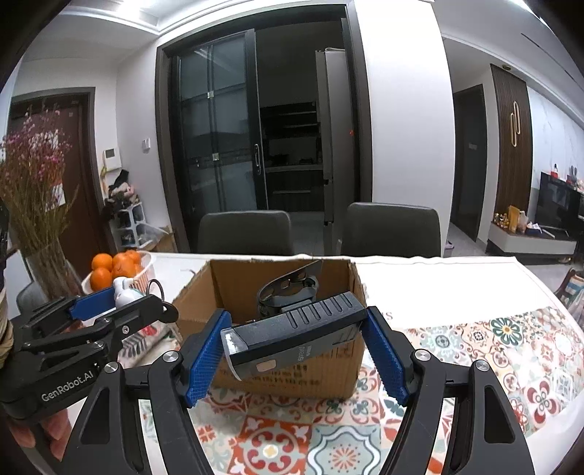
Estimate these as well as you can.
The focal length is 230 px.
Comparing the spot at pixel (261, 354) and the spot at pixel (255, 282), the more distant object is the spot at pixel (255, 282).
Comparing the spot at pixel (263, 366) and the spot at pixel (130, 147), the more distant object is the spot at pixel (130, 147).
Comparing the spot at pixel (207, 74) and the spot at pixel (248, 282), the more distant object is the spot at pixel (207, 74).
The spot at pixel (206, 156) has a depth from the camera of 1.49 m.
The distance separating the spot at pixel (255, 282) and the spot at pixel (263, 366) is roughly 0.27 m.
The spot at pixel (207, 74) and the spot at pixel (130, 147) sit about 0.90 m from each other.
